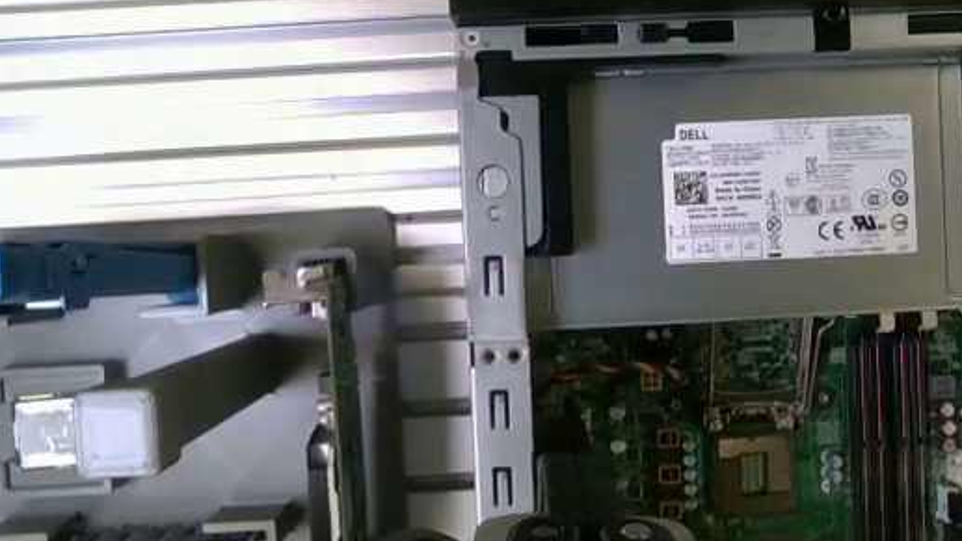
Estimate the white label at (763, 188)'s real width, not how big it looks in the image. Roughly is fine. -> 0.04 m
